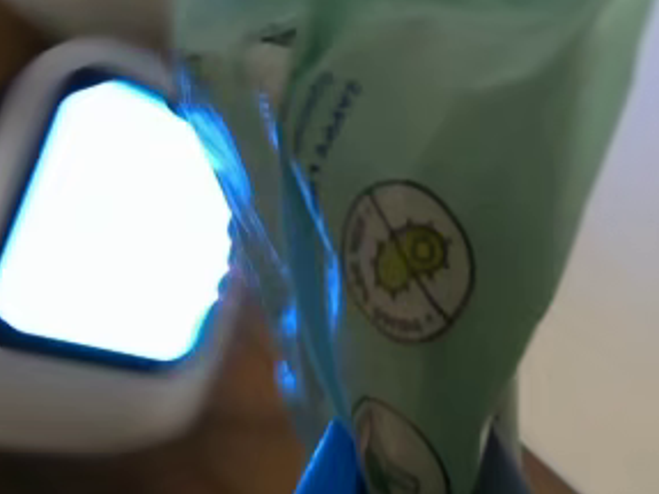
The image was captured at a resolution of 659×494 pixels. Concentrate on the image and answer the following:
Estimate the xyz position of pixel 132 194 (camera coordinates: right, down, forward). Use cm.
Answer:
(-6.4, -1.8, 25.1)

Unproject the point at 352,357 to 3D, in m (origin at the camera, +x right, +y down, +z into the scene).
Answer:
(0.003, 0.012, 0.084)

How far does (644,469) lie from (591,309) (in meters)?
0.189

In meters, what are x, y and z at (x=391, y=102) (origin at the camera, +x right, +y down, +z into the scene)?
(0.006, -0.014, 0.073)

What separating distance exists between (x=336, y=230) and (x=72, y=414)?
8.56 inches

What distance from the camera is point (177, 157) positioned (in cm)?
25.9

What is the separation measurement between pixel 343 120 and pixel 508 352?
0.029m

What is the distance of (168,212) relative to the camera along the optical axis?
0.259 m

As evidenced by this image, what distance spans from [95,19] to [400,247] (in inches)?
11.18

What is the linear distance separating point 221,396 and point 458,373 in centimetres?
29.1

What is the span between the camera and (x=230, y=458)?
13.88 inches

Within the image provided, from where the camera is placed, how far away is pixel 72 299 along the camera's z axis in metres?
0.241

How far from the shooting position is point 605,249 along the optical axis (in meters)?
0.334

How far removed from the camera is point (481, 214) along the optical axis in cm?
6.9

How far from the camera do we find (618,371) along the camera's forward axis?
0.411 m

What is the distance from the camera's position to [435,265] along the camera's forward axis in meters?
0.074

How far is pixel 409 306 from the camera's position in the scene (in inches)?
3.06

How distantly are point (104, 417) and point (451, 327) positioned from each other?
224mm
